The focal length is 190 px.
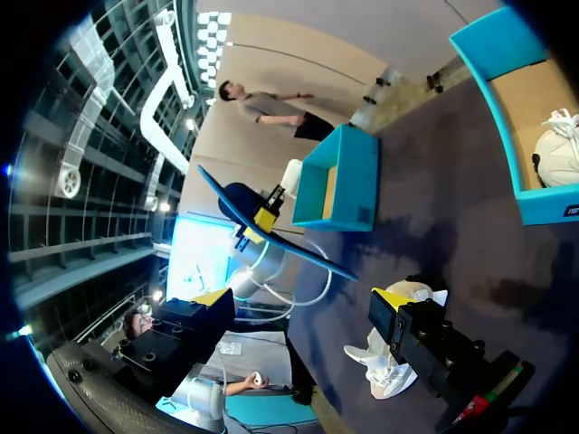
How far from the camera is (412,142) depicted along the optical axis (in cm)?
40.6

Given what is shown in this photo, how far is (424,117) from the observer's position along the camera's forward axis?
1.179 feet

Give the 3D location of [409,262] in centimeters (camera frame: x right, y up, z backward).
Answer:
(23.7, -9.0, -37.1)

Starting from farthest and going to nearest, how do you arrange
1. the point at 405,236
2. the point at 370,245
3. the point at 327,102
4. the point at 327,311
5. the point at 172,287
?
the point at 327,102, the point at 172,287, the point at 327,311, the point at 370,245, the point at 405,236

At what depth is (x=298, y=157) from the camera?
2202mm

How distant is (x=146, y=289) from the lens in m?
4.607

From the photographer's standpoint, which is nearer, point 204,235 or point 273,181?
point 204,235

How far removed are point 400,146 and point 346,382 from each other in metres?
0.726

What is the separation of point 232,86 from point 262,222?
1.860 metres

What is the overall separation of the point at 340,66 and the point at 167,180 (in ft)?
19.079

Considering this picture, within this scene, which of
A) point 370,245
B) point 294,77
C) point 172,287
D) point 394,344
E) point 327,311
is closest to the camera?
point 394,344

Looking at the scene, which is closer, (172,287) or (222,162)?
(172,287)

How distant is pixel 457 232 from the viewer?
10.51 inches

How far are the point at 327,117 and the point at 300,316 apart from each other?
7.609 ft

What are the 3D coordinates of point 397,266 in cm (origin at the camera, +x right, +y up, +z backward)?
(22.4, -10.4, -40.3)

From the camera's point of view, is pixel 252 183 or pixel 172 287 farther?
pixel 252 183

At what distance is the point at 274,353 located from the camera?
878mm

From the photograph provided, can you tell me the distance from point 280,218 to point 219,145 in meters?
1.124

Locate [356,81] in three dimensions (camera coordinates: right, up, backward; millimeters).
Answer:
(625, 1620, -1698)

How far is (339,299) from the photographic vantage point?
60.4 cm

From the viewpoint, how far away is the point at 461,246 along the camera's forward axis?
0.252 m

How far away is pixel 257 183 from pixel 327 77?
148.1 centimetres

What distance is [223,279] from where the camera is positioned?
1.773 meters
